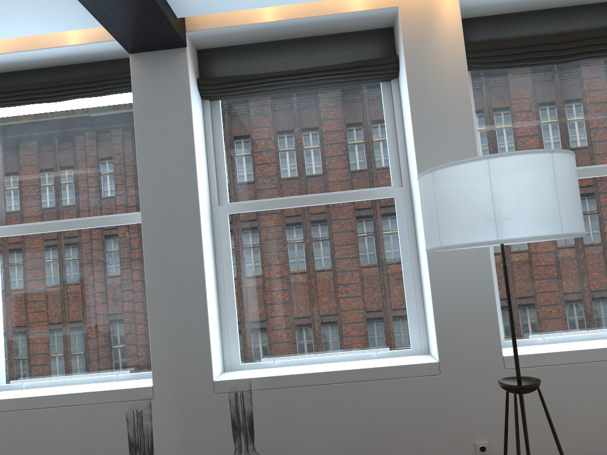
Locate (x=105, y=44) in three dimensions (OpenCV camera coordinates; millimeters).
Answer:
(-1358, -1260, 3611)

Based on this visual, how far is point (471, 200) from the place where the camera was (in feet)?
7.18

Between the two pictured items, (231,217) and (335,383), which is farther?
(231,217)

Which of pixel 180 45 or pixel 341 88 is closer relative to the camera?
pixel 180 45

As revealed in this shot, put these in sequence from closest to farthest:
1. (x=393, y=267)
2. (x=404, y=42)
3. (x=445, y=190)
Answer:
1. (x=445, y=190)
2. (x=404, y=42)
3. (x=393, y=267)

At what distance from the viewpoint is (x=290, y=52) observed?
3.79 metres

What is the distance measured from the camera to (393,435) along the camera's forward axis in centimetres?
328

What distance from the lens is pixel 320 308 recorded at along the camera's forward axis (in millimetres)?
3692

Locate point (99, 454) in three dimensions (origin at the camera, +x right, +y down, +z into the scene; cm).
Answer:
(-131, 146, 337)

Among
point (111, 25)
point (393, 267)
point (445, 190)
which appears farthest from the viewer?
point (393, 267)

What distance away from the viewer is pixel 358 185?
12.4 ft

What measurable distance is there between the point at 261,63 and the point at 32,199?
1.98 m

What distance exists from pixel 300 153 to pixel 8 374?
2641 millimetres

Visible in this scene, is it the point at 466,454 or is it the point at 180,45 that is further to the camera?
the point at 180,45

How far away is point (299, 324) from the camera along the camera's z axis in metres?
3.69

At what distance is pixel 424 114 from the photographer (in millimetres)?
3416

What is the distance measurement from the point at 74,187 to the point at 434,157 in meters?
2.59

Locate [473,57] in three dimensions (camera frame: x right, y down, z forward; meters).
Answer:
(1.18, -1.18, 3.67)

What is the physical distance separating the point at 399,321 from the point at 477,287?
614 millimetres

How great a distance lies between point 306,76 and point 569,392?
2.67m

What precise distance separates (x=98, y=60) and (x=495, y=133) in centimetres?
293

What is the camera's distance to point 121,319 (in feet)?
12.4

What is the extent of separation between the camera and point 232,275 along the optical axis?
3738mm
